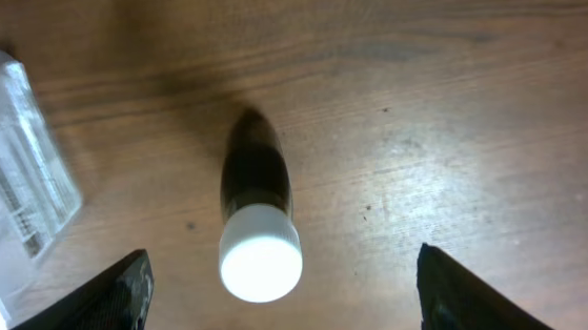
How much space is there between your fingertips and the small bottle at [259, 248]?
The separation between the fingertips and the small bottle measures 20 millimeters.
